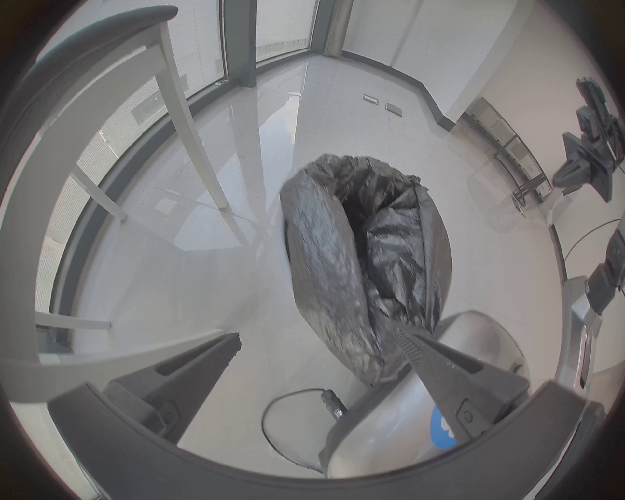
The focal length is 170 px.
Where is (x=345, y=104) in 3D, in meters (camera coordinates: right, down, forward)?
(0.179, -0.808, 0.735)

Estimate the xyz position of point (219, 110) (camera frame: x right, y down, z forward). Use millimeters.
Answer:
(-427, -645, 570)

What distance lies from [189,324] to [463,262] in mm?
889

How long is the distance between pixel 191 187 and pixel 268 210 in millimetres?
267

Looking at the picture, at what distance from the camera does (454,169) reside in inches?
28.61

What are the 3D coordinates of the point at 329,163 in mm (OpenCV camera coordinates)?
(21, -106, 190)

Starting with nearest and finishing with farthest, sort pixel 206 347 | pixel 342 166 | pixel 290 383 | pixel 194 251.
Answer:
1. pixel 206 347
2. pixel 342 166
3. pixel 290 383
4. pixel 194 251

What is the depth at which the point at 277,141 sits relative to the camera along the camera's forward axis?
0.541 m

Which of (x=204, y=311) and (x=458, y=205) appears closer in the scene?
(x=204, y=311)

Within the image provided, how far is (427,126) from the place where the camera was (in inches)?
34.16

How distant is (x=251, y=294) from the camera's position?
0.365 meters

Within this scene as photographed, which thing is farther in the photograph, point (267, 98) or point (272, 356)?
point (267, 98)

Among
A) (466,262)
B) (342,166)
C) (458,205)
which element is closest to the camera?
(342,166)

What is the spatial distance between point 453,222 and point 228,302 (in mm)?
836

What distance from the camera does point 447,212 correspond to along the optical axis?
0.578 meters

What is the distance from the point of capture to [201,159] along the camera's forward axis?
269 mm

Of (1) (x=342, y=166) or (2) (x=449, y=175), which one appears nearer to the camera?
(1) (x=342, y=166)

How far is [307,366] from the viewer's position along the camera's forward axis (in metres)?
0.330

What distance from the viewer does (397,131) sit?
723 mm

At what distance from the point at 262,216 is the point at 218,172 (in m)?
0.226

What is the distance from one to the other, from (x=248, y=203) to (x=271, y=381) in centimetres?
44.6

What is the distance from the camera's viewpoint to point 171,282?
0.335 meters

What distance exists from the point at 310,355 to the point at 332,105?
106.8cm
